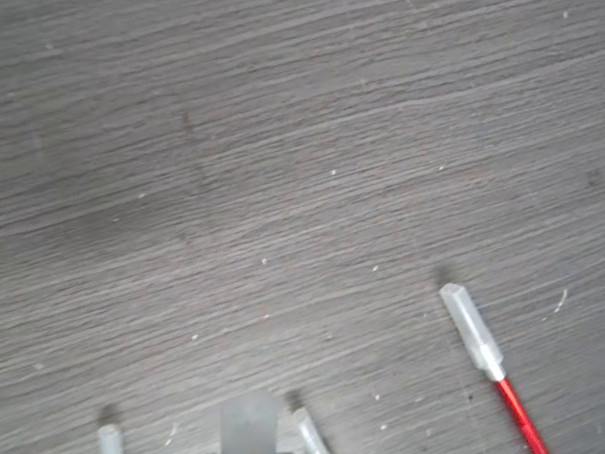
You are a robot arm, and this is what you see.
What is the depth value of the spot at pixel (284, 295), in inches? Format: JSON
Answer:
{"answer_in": 7.1}
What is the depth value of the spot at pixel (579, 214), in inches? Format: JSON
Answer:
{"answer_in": 9.0}
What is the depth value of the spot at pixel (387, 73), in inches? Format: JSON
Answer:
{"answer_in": 7.8}
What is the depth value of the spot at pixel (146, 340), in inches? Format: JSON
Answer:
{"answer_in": 6.4}
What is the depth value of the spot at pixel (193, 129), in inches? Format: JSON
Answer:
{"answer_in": 6.7}
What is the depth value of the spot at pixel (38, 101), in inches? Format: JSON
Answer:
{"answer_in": 6.0}
